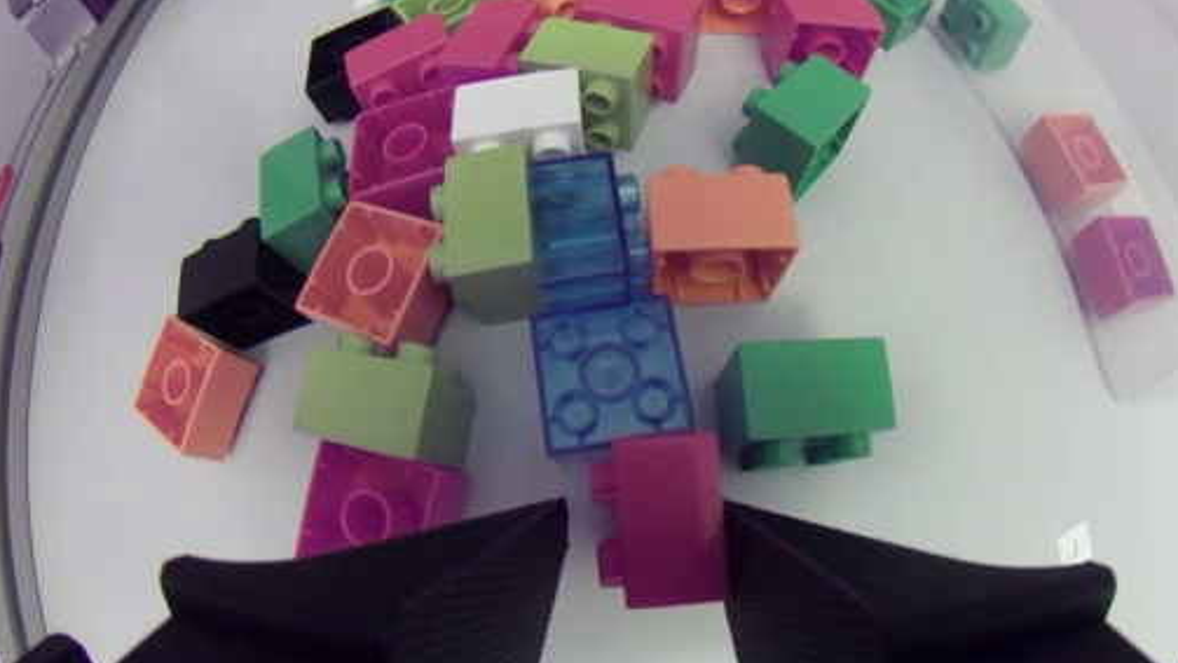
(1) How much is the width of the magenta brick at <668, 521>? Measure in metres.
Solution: Somewhere near 0.020m.
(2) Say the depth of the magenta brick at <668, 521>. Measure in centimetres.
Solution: Roughly 9.2cm.
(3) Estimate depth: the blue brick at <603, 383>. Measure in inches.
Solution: The camera is 4.4in from the blue brick at <603, 383>.
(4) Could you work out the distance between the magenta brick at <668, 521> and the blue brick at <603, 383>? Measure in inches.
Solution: Looks like 1.3in.
